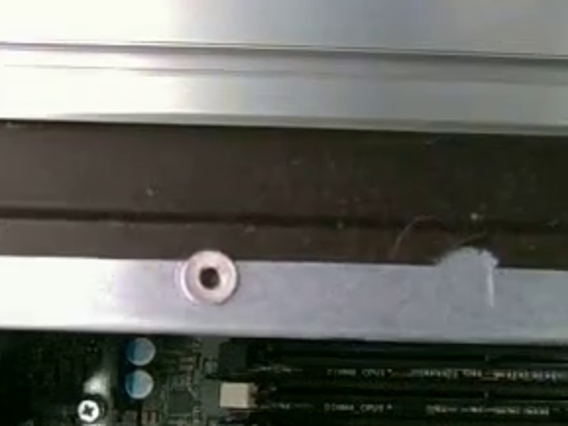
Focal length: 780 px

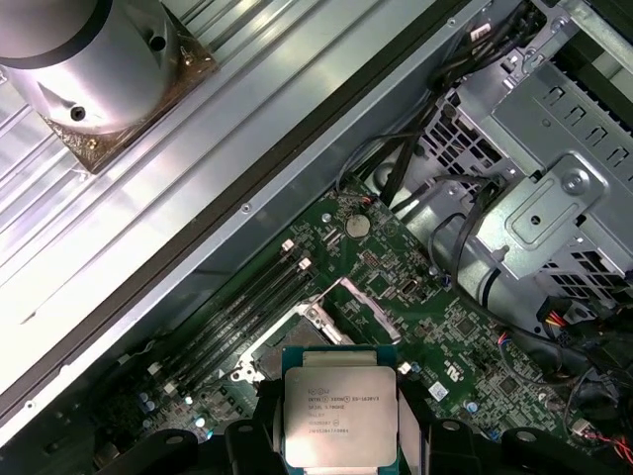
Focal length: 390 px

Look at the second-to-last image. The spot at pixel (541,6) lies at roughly 24 centimeters from the camera.
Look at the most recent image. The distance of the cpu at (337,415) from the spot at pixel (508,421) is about 24 centimeters.
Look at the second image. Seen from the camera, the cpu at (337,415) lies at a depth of 14 centimeters.
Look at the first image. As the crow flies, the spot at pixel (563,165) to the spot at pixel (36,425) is 19 centimeters.
